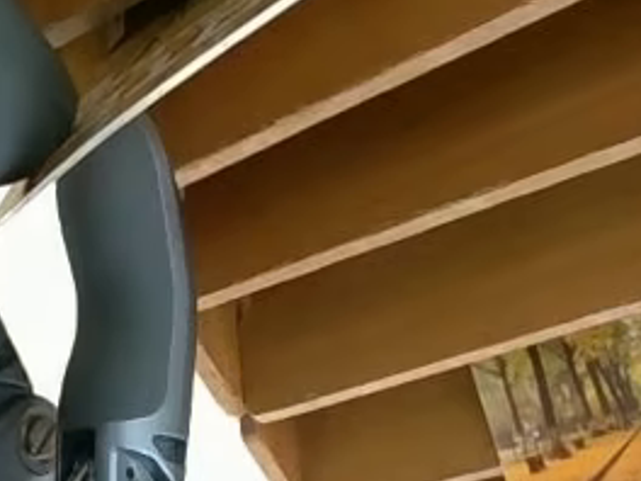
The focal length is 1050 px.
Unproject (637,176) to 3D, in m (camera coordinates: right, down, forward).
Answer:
(0.044, -0.009, 0.170)

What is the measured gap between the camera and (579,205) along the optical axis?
17.1 centimetres

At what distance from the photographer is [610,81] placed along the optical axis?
0.503 feet

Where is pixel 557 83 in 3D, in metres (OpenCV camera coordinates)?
(0.030, -0.021, 0.157)

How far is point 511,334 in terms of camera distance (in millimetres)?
165

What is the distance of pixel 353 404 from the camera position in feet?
0.643

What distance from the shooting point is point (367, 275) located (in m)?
0.181

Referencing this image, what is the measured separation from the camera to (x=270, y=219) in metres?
0.165

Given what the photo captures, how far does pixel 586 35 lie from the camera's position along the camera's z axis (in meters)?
0.159

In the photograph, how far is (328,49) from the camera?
147mm

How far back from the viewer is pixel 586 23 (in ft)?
0.524
